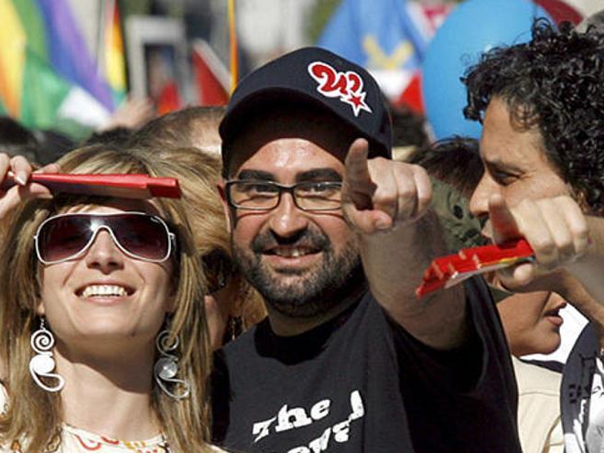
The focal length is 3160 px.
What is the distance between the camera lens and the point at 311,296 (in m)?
6.16

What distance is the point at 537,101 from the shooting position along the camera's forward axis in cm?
640

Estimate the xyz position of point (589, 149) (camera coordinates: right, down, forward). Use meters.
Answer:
(0.56, -0.15, 6.16)

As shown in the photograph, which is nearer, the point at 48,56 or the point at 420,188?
the point at 420,188

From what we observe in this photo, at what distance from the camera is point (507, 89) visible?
657 centimetres

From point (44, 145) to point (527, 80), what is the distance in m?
6.52

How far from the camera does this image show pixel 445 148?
29.9ft

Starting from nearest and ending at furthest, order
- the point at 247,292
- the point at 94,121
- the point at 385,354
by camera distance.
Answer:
the point at 385,354, the point at 247,292, the point at 94,121

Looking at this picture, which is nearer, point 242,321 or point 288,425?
point 288,425

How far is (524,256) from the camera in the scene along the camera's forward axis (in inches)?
167

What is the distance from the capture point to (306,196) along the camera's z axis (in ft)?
20.5

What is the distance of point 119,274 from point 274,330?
47 cm

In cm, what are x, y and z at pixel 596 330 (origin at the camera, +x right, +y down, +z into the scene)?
(58, 20, 618)

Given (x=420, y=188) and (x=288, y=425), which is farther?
(x=288, y=425)

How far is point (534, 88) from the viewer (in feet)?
21.2

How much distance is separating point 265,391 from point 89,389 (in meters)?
0.35

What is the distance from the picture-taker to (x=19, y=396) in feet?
19.6

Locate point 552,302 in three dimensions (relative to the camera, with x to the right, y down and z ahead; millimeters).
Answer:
(696, 211, 8781)

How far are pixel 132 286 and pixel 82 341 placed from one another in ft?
0.48

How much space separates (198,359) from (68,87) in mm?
11923

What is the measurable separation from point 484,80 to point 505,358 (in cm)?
130

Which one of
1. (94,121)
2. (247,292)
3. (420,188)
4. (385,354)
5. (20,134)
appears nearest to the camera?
(420,188)

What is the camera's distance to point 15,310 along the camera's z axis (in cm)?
624
